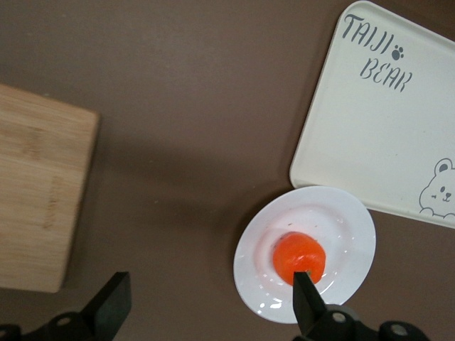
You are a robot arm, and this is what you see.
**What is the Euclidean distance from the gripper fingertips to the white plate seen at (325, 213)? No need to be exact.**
That's about 30 cm.

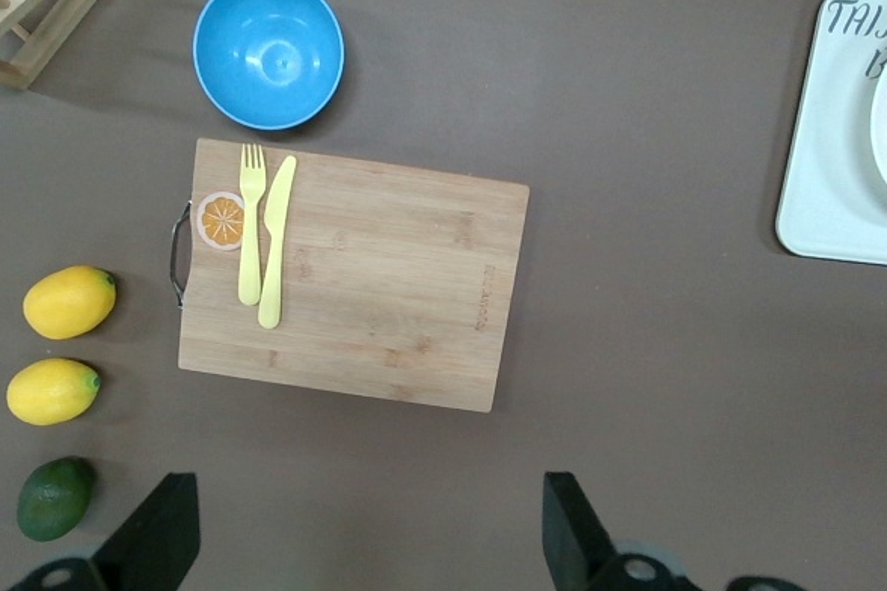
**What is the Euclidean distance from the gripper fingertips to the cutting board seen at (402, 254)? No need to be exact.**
That's about 42 cm.

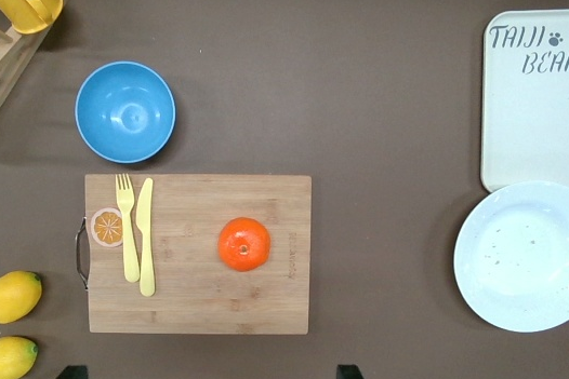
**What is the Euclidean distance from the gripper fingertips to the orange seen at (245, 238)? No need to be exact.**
That's about 39 cm.

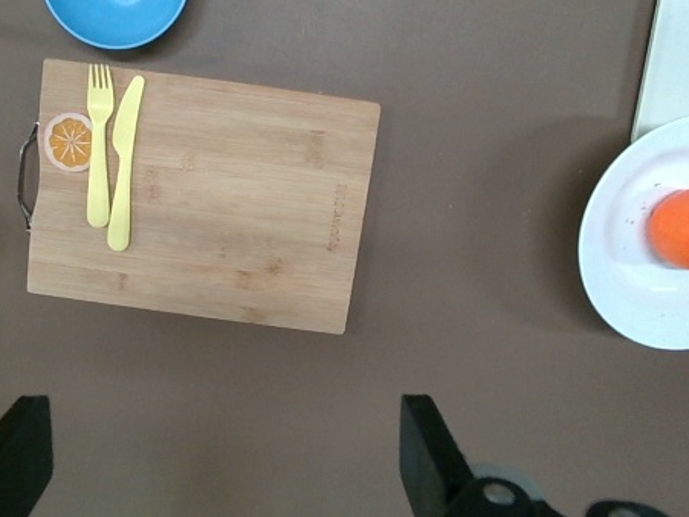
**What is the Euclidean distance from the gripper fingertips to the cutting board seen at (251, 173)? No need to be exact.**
That's about 42 cm.

